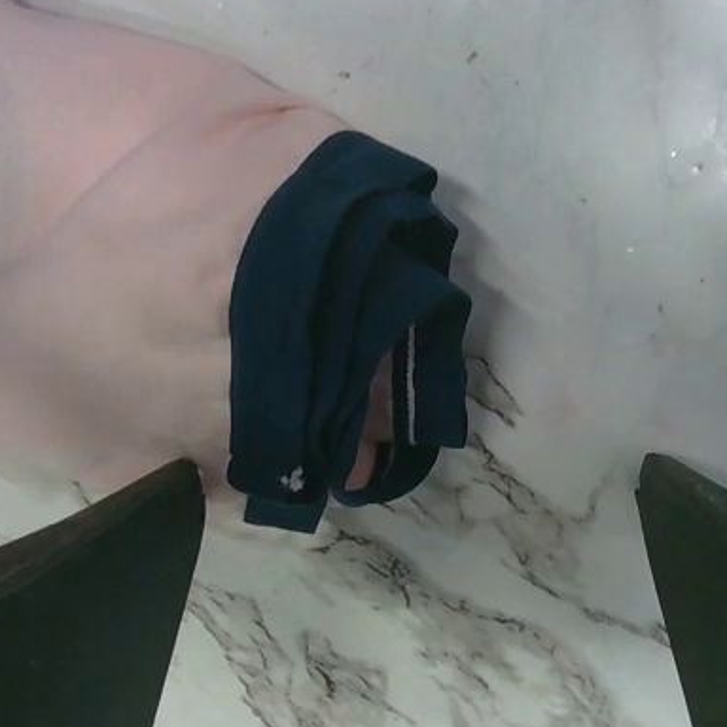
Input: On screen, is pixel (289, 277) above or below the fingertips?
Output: In the picture, pixel (289, 277) is above the fingertips.
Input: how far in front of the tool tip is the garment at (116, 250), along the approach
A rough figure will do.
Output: 1 inch.
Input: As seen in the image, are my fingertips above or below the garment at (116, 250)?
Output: In the image, the fingertips are below the garment at (116, 250).
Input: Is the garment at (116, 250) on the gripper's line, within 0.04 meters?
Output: Nope.
